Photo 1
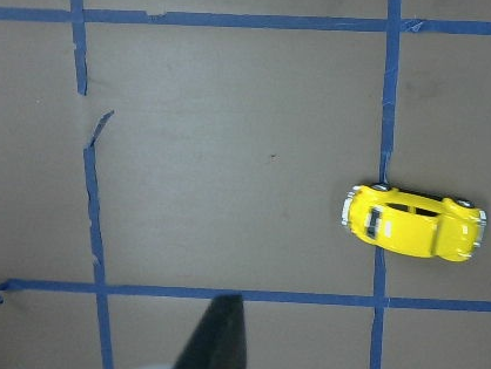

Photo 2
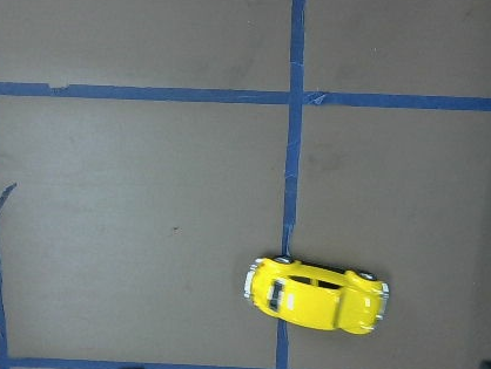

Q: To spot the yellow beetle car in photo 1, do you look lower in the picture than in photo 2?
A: no
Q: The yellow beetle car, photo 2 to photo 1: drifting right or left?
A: right
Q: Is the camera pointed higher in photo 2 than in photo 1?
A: yes
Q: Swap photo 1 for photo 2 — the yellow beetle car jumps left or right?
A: left
